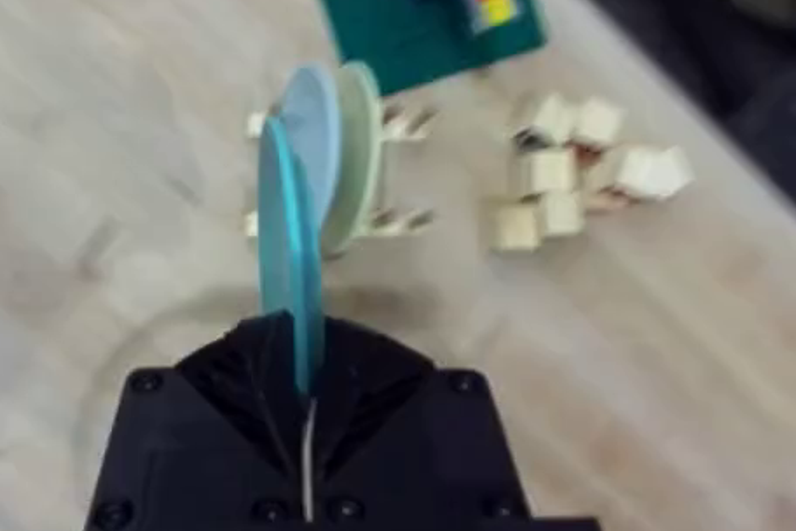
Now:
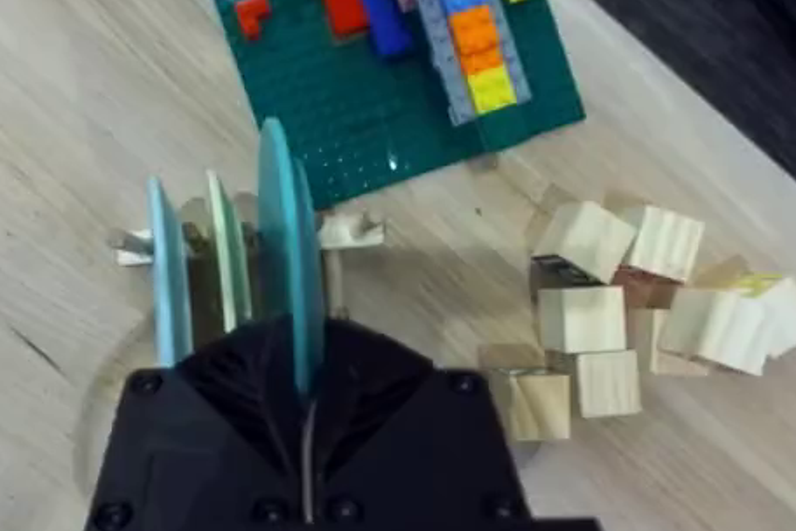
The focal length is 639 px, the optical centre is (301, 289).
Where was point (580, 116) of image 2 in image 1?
[543, 44]
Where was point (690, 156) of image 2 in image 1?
[612, 75]
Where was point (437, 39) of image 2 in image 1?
out of view
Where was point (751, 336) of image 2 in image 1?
[648, 174]
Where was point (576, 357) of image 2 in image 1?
[543, 194]
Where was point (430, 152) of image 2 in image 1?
[447, 63]
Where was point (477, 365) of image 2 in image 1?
[476, 208]
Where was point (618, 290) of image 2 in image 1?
[569, 152]
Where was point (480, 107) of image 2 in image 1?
[490, 21]
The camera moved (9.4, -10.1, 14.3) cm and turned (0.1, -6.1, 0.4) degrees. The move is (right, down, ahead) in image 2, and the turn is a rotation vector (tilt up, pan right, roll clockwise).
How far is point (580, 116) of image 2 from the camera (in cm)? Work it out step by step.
Match in image 1: (543, 44)
Lens distortion: small
Corrected for the turn = (543, 44) rotated by (-0.1, 6.1, -0.4) degrees = (622, 32)
Parallax in y = 32 − 116 = -84 px
Pixels from centre = 32 − 289 = -257 px
Depth = (focal length × move down − pixels from centre × move ahead) / parallax = (639 × (-10.1) − (-257) × 14.3) / (-84) = (-6453.9 − (-3675.1)) / (-84) = -2778.8 / (-84) = 33.1 cm
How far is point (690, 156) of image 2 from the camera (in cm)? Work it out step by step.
Match in image 1: (612, 75)
Lens distortion: small
Corrected for the turn = (612, 75) rotated by (-0.1, 6.1, -0.4) degrees = (699, 61)
Parallax in y = 61 − 156 = -95 px
Pixels from centre = 61 − 289 = -228 px
Depth = (focal length × move down − pixels from centre × move ahead) / parallax = (639 × (-10.1) − (-228) × 14.3) / (-95) = (-6453.9 − (-3260.4)) / (-95) = -3193.5 / (-95) = 33.6 cm
